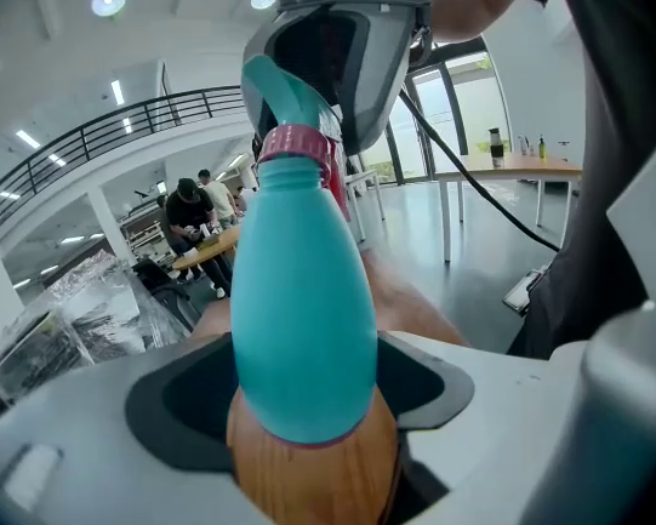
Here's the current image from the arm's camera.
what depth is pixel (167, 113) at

6.5 feet

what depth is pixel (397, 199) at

10.6 feet

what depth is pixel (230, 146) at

10.6 feet

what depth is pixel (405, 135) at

11.2 feet

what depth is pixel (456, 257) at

4.7 feet

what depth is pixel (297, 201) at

0.3 feet

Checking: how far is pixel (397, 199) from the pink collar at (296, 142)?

11.8 feet

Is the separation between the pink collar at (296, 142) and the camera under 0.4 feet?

yes

